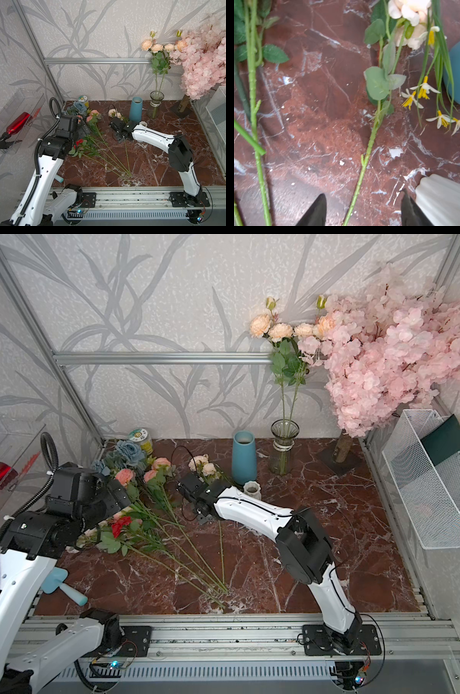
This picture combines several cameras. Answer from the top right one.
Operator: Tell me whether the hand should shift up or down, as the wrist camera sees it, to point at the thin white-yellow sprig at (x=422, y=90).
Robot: Up
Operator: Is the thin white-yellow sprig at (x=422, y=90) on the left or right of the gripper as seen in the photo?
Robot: Right
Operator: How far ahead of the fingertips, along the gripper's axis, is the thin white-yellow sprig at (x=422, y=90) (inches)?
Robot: ~4.2 inches
